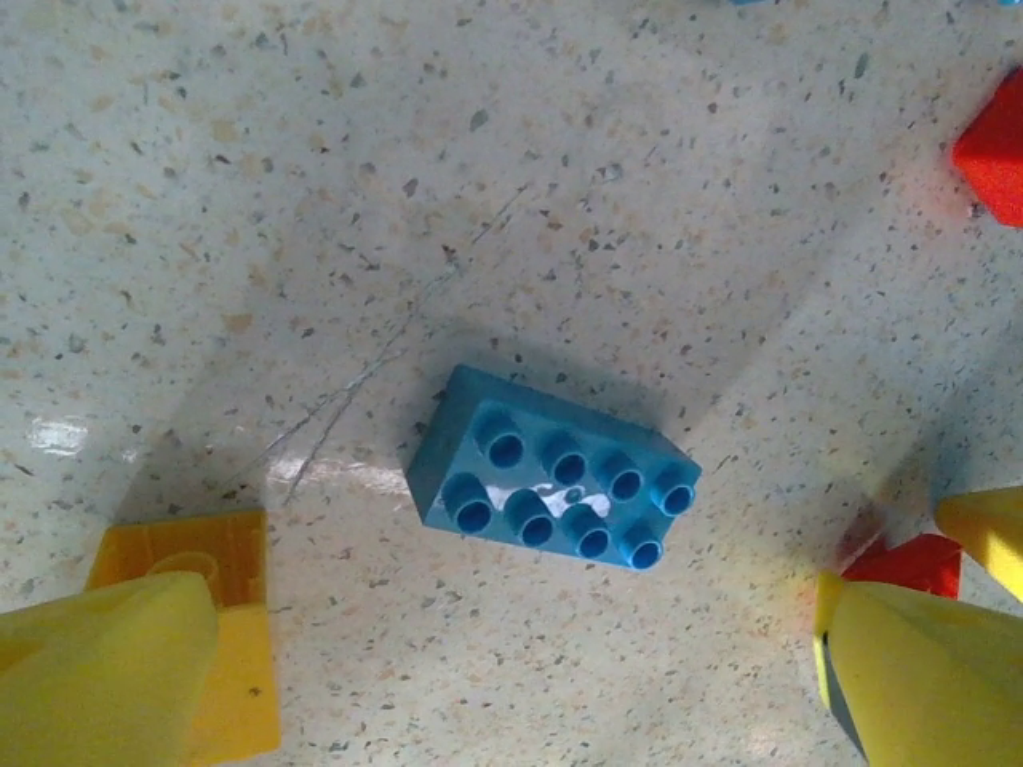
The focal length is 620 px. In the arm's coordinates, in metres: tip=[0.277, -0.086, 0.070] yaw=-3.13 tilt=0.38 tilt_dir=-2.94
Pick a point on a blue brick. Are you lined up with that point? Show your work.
Blue brick: pixel (520, 467)
Spot straight below the gripper: (447, 475)
Offset right in the image: about 0.016 m
Offset up in the image: about -0.001 m
Image right, in the arm's axes = (cos(yaw), sin(yaw)) = (cos(-3.13), sin(-3.13)) = (-1.000, -0.012)
Image up, in the arm's axes = (-sin(yaw), cos(yaw)) = (0.012, -1.000)
Move = offset right * image right + offset up * image up = 0.016 * (-1.000, -0.012) + (-0.001) * (0.012, -1.000) = (-0.016, 0.001) m
New position = tip + move = (0.277, -0.086) + (-0.016, 0.001) = (0.261, -0.085) m
Distance to move = sqrt((-0.016)^2 + 0.001^2) = 0.016 m
Lined up (within 0.02 m)? 0.016 < 0.02, so yes
